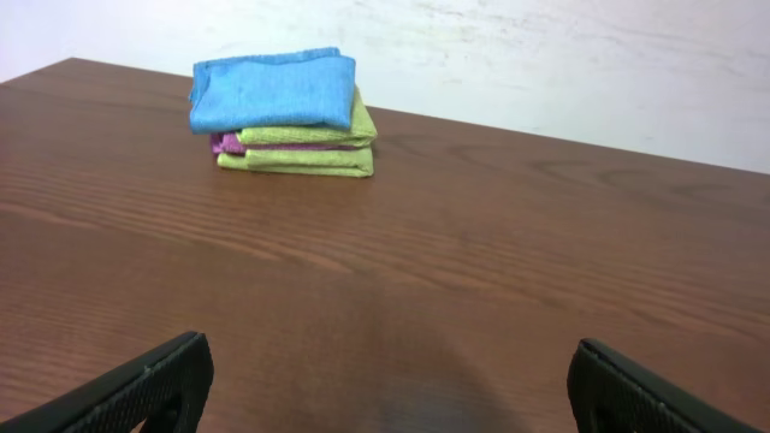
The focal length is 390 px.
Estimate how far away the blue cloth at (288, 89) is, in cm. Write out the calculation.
Real span ≈ 17.2 cm
Edges: (190, 93), (354, 87)
Span in the image = √((354 − 190)² + (93 − 87)²) = 164 px
Distance = focal length × real span ÷ span in the image = 390 × 17.2 ÷ 164 = 40.9 cm
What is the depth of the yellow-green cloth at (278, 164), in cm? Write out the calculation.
Real span ≈ 16.2 cm
Edges: (220, 166), (372, 161)
Span in the image = √((372 − 220)² + (166 − 161)²) = 152 px
Distance = focal length × real span ÷ span in the image = 390 × 16.2 ÷ 152 = 41.6 cm
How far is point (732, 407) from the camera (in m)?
0.273
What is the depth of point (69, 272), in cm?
29.3
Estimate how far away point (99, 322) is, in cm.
26.4
